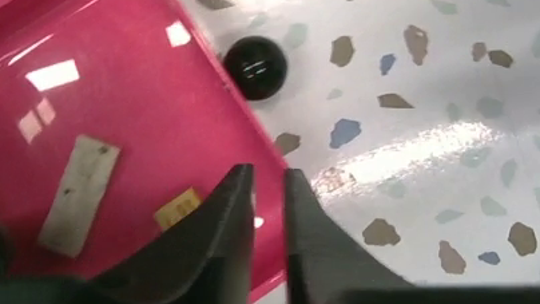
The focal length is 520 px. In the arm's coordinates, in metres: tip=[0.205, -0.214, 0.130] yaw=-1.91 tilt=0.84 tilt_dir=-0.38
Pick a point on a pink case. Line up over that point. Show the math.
Pink case: at (91, 50)
Spot straight below the gripper: (267, 140)
Error right in the image ~ -0.084 m
Error up in the image ~ 0.043 m
Image right, in the arm's axes = (cos(yaw), sin(yaw)) = (cos(-1.91), sin(-1.91)) = (-0.333, -0.943)
Image up, in the arm's axes = (-sin(yaw), cos(yaw)) = (0.943, -0.333)
Move = error right * image right + error up * image up = -0.084 * (-0.333, -0.943) + 0.043 * (0.943, -0.333) = (0.069, 0.065) m
Goal = tip + move = (0.205, -0.214) + (0.069, 0.065) = (0.274, -0.149) m
Length of the move = sqrt(0.069**2 + 0.065**2) = 0.095 m
Lined up to begin with (within 0.02 m)? 0.095 >= 0.02, so no
